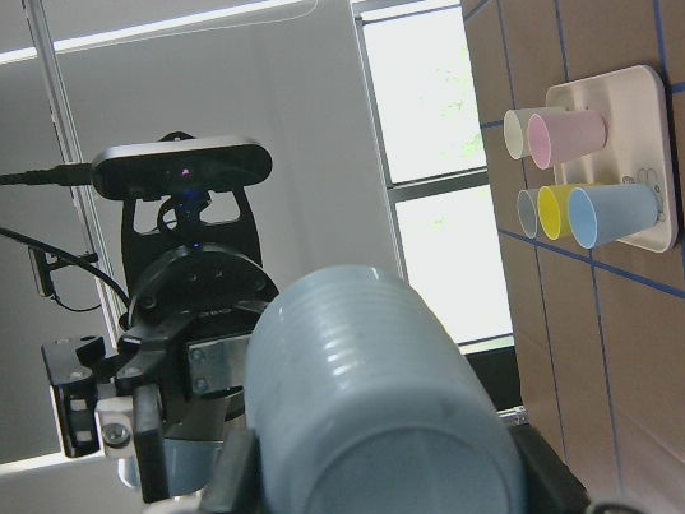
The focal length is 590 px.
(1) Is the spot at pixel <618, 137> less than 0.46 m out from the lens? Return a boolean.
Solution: False
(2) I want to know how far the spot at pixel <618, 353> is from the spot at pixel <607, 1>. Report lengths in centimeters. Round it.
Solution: 51 cm.
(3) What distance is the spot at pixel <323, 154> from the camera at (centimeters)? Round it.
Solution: 231 cm.
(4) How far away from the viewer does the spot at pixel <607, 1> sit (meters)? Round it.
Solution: 0.72 m.
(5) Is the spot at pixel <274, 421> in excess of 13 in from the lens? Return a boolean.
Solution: False
